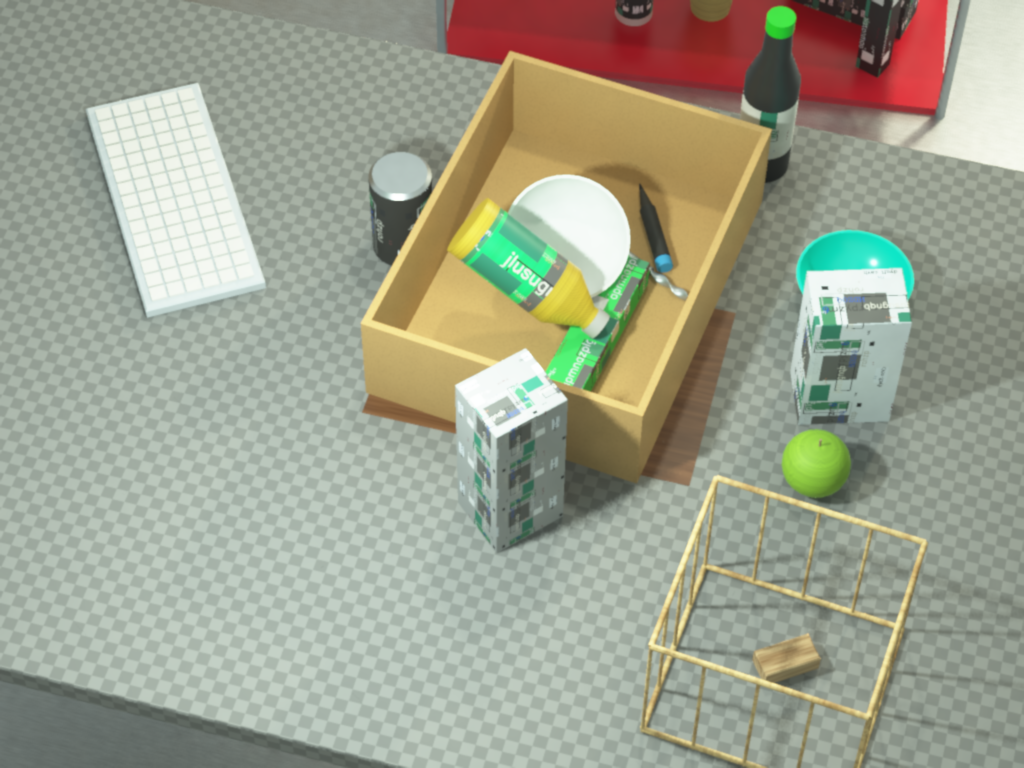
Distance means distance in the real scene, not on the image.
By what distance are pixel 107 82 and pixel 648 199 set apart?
2.096ft

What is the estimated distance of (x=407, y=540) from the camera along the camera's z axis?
243.4cm

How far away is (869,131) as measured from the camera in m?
3.860

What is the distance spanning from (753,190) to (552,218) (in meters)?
0.218

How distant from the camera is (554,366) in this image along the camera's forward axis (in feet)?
8.234

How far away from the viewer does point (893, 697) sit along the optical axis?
7.659ft

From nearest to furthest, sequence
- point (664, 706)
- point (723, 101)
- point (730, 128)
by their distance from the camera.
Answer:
point (664, 706)
point (730, 128)
point (723, 101)

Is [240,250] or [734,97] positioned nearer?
[240,250]

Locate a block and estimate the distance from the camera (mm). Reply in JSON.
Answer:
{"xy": [786, 659], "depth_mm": 2334}

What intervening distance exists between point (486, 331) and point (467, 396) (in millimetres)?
304

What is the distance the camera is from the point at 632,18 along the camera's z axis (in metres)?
3.955

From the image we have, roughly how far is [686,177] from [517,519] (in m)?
0.503

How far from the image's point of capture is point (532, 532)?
7.997 feet

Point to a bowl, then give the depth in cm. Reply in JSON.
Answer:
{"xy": [578, 225], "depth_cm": 258.6}

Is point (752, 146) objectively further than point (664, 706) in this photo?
Yes

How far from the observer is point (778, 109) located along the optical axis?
260.8cm

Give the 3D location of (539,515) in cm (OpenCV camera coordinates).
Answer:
(2.7, 13.0, 242.0)

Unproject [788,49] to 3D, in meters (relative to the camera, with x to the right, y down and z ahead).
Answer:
(0.290, -0.351, 2.559)

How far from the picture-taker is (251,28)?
2.838 metres
